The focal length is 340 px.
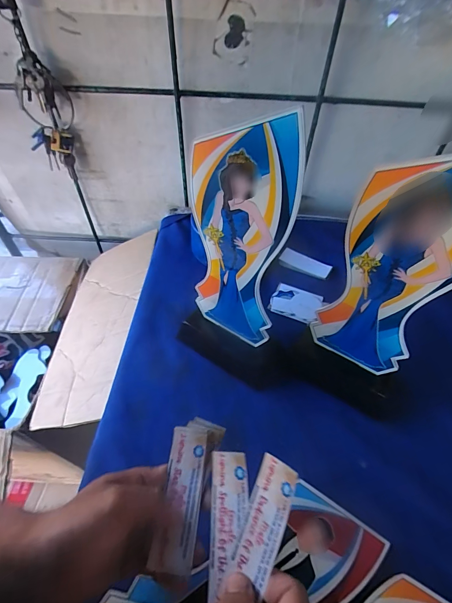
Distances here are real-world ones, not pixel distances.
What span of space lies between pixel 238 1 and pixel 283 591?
618mm

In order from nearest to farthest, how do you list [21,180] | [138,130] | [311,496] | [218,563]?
[218,563], [311,496], [138,130], [21,180]

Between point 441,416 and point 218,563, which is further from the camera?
point 441,416

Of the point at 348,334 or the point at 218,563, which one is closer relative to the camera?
the point at 218,563

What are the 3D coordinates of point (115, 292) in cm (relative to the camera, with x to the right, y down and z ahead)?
(-19.3, -1.6, 59.2)

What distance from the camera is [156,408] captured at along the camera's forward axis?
15.56 inches

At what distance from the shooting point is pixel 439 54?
459 millimetres

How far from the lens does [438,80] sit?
495mm

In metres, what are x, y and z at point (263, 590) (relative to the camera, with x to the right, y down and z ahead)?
(0.025, 0.193, 0.224)

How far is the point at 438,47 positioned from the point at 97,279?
24.97 inches

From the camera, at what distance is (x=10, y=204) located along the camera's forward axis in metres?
0.719

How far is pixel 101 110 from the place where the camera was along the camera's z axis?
1.803ft

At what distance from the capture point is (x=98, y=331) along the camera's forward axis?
558mm

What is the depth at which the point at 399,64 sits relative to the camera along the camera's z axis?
18.26 inches

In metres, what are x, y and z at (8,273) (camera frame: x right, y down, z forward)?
(-0.442, -0.057, 0.688)

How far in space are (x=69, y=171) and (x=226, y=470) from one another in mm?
573

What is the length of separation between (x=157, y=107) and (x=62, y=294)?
382 millimetres

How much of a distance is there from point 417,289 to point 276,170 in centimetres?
15.9

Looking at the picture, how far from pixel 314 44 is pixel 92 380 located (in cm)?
56.5

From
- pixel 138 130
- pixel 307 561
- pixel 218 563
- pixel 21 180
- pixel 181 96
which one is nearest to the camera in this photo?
pixel 218 563

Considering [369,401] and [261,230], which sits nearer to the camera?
[261,230]

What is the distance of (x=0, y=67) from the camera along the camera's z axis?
0.515 metres

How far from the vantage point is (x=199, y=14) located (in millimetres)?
451
